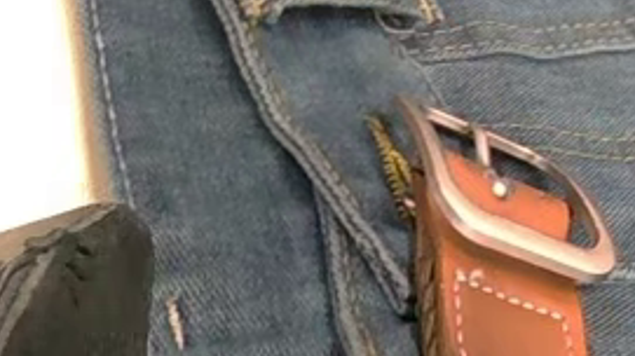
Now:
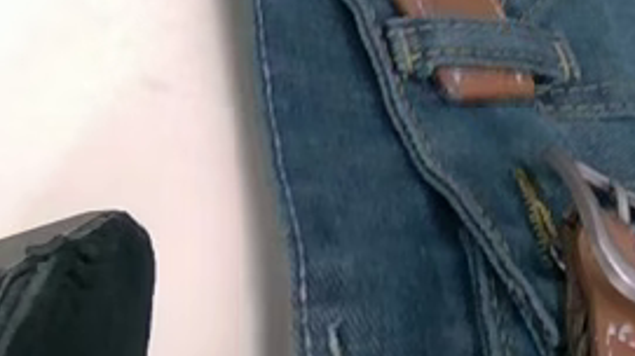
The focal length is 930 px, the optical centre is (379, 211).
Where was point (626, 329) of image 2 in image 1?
[478, 274]
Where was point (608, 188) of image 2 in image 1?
[467, 131]
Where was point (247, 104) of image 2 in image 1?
[86, 77]
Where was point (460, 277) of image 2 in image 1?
[313, 237]
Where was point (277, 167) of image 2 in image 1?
[112, 139]
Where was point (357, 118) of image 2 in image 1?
[200, 81]
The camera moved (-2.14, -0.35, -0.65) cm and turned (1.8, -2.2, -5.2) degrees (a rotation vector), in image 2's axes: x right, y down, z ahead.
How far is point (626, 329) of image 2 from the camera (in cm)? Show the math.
Same point in image 1: (478, 274)
Lens distortion: small
Without the rotation = (478, 274) rotated by (-1.8, 2.2, 5.2) degrees = (507, 314)
Disparity in x = 507 − 626 = -119 px
Pixels from centre = 507 − 379 = 128 px
Depth = (focal length × move right − pixels from centre × move ahead) ÷ disparity = (930 × (-2.14) − 128 × (-0.65)) ÷ (-119) = (-1990.2 − (-83.2)) ÷ (-119) = -1907 ÷ (-119) = 16.0 cm
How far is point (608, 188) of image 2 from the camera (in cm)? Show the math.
Same point in image 1: (467, 131)
Lens distortion: small
Without the rotation = (467, 131) rotated by (-1.8, 2.2, 5.2) degrees = (509, 170)
Disparity in x = 509 − 608 = -99 px
Pixels from centre = 509 − 379 = 130 px
Depth = (focal length × move right − pixels from centre × move ahead) ÷ disparity = (930 × (-2.14) − 130 × (-0.65)) ÷ (-99) = (-1990.2 − (-84.5)) ÷ (-99) = -1905.7 ÷ (-99) = 19.2 cm
